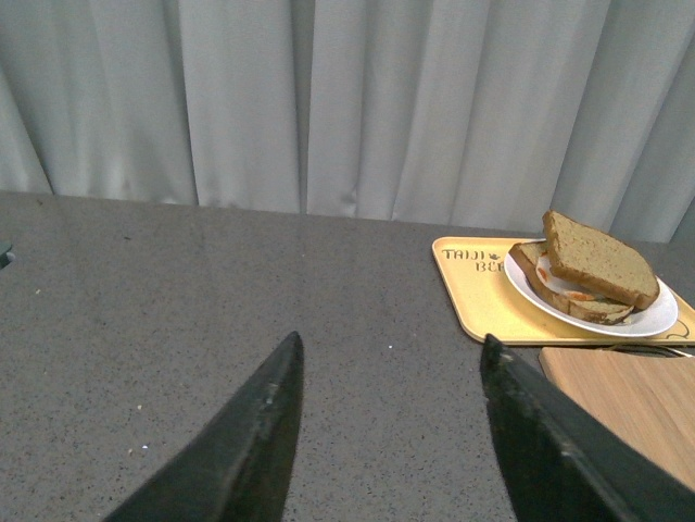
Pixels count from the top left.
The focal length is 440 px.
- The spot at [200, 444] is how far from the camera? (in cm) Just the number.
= 6.6
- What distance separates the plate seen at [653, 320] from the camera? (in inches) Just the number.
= 20.0
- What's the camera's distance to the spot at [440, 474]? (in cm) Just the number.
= 34.7
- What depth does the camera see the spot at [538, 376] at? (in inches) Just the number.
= 3.2
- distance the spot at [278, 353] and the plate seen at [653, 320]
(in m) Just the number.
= 0.567
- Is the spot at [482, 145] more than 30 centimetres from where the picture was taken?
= Yes.
